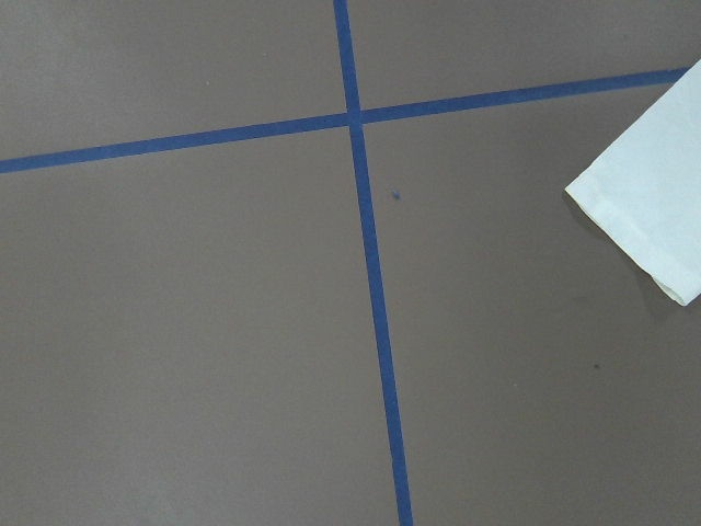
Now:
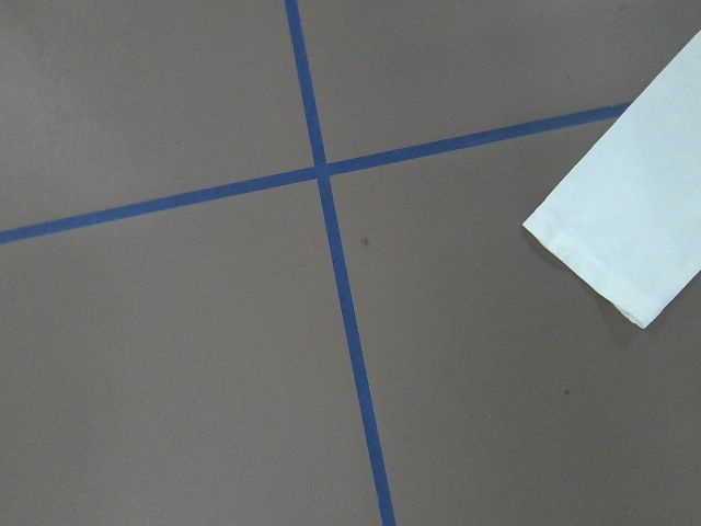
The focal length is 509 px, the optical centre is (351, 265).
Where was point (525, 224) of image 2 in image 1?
[567, 189]
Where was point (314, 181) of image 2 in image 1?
[346, 128]
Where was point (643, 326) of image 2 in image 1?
[684, 303]
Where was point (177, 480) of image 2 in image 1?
[183, 434]
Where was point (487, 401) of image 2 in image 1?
[514, 372]
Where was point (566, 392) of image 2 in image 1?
[596, 368]
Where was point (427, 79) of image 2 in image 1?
[474, 26]
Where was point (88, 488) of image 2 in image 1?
[88, 436]
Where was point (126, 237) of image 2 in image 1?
[141, 174]
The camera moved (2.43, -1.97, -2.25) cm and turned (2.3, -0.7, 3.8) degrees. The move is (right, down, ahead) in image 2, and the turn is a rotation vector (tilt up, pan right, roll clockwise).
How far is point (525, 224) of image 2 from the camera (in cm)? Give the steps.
Match in image 1: (567, 189)
Lens distortion: small
Corrected for the turn = (567, 189) rotated by (-2.3, 0.7, -3.8) degrees = (568, 195)
Disparity in x = 568 - 525 = 43 px
Pixels from centre = 568 - 351 = 217 px
Depth = (focal length * move right - pixels from centre * move ahead) / disparity = (509 * 2.43 - 217 * (-2.25)) / 43 = (1236.87 - (-488.25)) / 43 = 1725.12 / 43 = 40.1 cm
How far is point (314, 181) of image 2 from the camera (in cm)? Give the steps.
Match in image 1: (346, 128)
Lens distortion: small
Corrected for the turn = (346, 128) rotated by (-2.3, 0.7, -3.8) degrees = (344, 150)
Disparity in y = 150 - 181 = -31 px
Pixels from centre = 150 - 265 = -115 px
Depth = (focal length * move down - pixels from centre * move ahead) / disparity = (509 * (-1.97) - (-115) * (-2.25)) / (-31) = (-1002.73 - 258.75) / (-31) = -1261.48 / (-31) = 40.7 cm
